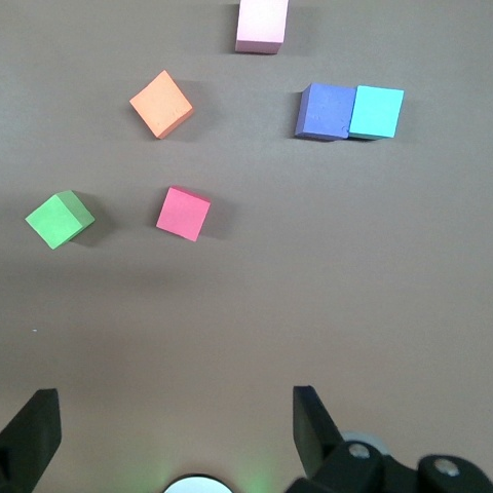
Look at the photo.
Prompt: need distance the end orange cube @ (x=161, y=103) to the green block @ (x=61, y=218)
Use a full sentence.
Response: The segment joining the end orange cube @ (x=161, y=103) and the green block @ (x=61, y=218) has a length of 21.3 centimetres.

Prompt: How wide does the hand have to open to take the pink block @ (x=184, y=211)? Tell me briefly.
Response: For the pink block @ (x=184, y=211), the width is 6.1 centimetres.

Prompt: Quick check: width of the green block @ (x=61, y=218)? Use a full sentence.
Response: Side to side, the width of the green block @ (x=61, y=218) is about 7.4 centimetres.

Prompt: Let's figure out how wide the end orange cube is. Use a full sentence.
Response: The span of the end orange cube from edge to edge is 6.2 centimetres.

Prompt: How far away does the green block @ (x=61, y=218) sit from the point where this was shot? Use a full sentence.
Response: The camera sees the green block @ (x=61, y=218) at a depth of 56.4 centimetres.

